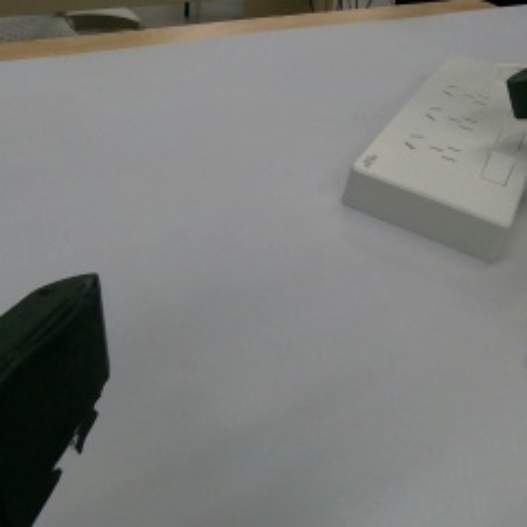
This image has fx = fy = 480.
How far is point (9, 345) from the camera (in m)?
0.065
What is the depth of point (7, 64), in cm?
36.5
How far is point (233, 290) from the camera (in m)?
0.217
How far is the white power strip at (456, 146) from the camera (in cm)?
27.5
